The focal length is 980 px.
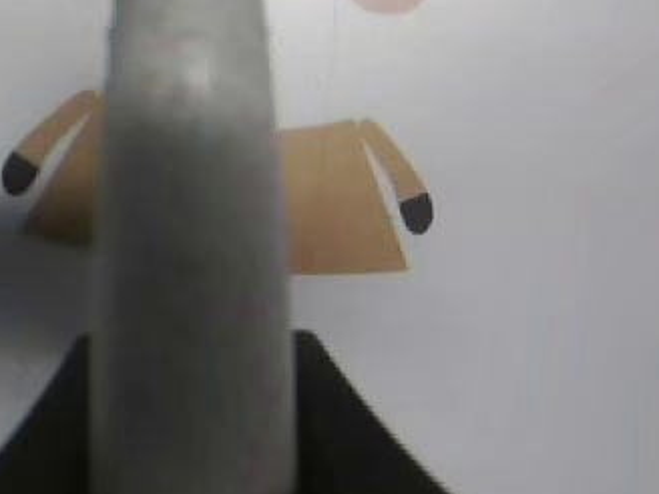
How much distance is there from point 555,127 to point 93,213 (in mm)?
73

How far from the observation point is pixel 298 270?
0.16 meters

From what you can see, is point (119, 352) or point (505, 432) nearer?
point (119, 352)

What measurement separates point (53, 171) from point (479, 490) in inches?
3.40

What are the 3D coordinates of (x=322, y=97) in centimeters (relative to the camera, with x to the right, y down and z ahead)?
(-0.1, -2.3, 15.1)

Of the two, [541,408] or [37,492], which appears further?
[541,408]

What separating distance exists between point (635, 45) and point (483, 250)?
0.125 ft

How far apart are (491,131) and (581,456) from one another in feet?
0.18

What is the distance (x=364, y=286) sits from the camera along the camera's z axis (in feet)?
0.52

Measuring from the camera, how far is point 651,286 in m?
0.16

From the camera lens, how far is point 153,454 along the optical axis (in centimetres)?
7.6

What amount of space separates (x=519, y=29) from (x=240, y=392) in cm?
9.5

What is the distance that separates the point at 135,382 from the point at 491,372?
0.10 meters

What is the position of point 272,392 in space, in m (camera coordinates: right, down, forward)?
(-0.005, 0.012, 0.079)

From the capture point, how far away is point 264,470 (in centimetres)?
7.9

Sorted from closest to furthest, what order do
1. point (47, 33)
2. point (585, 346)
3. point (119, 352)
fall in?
point (119, 352) < point (47, 33) < point (585, 346)

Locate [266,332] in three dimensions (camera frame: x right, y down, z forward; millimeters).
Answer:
(-5, 7, 78)

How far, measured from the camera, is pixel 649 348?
0.546 ft

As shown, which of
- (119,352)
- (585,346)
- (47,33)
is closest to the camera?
(119,352)

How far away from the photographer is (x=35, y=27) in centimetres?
14.3

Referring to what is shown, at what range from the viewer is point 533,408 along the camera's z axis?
6.54 inches

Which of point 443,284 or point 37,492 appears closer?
point 37,492

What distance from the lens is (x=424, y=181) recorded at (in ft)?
0.51
